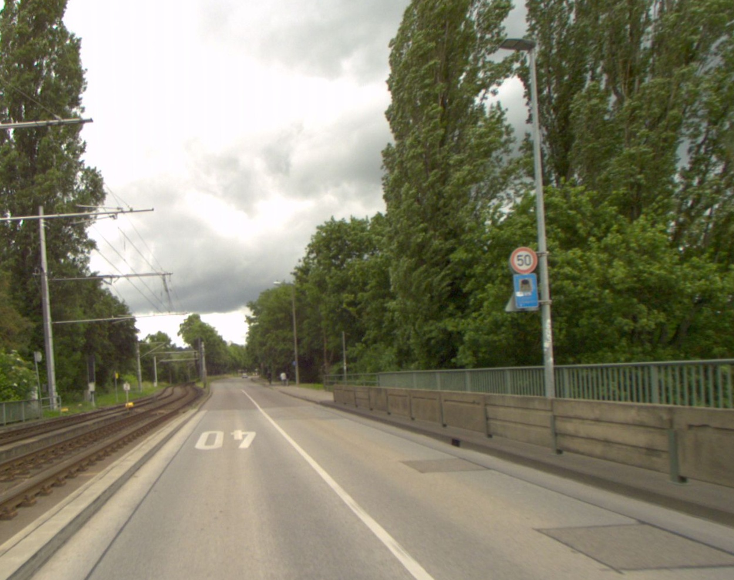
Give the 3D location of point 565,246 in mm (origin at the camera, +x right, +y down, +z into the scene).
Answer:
(8419, -1701, 28122)

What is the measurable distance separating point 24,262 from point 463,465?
34.3 metres

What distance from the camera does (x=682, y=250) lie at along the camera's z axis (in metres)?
28.2

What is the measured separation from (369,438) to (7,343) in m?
22.2

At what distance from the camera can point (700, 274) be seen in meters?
23.9

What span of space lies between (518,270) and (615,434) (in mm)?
6312

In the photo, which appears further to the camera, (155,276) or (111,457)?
(155,276)

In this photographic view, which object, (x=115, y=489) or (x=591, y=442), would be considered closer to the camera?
(x=115, y=489)

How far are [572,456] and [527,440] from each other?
110cm

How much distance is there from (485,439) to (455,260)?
58.6ft

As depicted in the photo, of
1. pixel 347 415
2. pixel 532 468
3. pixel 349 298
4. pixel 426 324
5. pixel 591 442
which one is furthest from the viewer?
pixel 349 298

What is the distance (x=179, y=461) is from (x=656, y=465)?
754 centimetres

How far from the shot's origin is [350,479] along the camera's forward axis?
8431mm

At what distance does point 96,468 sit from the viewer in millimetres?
8994

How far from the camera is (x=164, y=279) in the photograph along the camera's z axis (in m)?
30.2

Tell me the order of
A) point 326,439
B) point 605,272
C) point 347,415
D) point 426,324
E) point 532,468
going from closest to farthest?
1. point 532,468
2. point 326,439
3. point 347,415
4. point 605,272
5. point 426,324

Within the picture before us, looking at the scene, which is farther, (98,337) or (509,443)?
(98,337)

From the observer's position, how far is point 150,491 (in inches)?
279

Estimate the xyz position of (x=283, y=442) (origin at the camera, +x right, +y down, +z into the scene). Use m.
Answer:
(-2.13, 3.80, 13.08)

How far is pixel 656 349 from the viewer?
29147 millimetres

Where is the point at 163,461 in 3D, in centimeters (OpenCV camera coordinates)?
(-405, 338, 978)

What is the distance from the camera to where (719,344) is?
24242mm

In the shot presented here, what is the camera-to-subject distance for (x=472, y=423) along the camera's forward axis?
1104 cm
